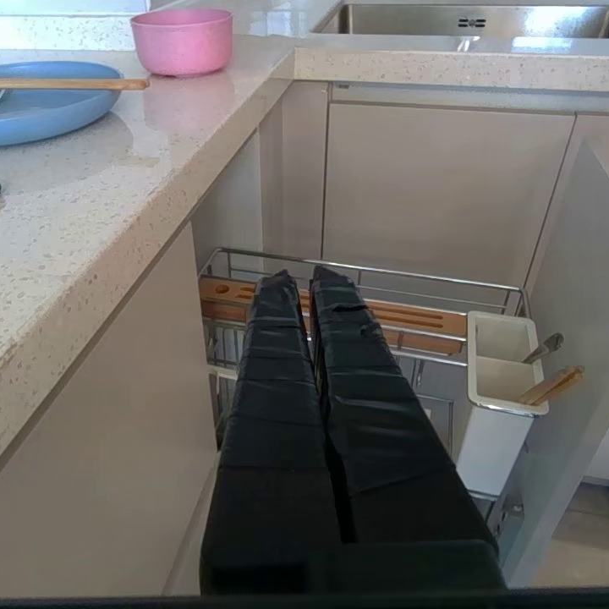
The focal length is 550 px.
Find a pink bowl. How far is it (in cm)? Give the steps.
Position in the image: (182, 40)
Edges: (134, 43), (233, 43)
Size in pixels = 233 − 134 = 99 px
Real size ≈ 10.8 cm
Distance = focal length × real size / size in pixels = 550 × 10.8 / 99 = 60.0 cm
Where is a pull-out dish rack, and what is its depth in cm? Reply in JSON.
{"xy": [415, 315], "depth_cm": 69.7}
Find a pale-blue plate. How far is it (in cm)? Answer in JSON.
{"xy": [8, 123], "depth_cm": 42.2}
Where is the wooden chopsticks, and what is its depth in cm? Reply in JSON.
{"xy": [21, 84], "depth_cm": 48.0}
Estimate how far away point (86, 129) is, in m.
0.467
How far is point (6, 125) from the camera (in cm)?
42.3
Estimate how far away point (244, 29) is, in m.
0.857
